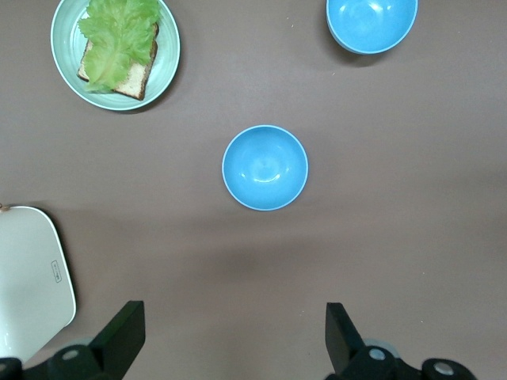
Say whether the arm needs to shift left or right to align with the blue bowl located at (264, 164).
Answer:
right
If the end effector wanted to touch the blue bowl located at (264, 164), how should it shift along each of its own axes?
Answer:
Right: 1.0 in, up: 3.1 in, forward: 14.5 in
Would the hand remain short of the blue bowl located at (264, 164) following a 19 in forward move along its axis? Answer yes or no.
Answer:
No
